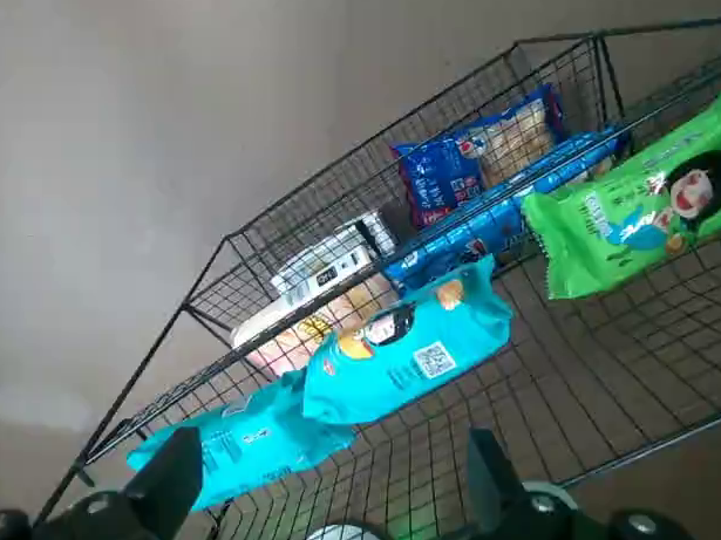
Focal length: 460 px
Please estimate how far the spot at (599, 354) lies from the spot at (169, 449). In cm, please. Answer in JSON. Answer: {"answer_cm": 56.3}
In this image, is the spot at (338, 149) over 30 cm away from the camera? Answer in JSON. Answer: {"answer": true}
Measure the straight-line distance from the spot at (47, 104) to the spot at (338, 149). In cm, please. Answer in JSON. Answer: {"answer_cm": 39.7}
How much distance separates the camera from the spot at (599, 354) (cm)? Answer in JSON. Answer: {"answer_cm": 56.0}
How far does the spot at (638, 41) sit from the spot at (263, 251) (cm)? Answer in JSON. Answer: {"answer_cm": 51.2}
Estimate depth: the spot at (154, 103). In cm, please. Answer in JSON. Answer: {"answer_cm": 58.9}
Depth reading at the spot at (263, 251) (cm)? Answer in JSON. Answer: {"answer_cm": 60.8}
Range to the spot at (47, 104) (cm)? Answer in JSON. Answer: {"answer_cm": 60.6}
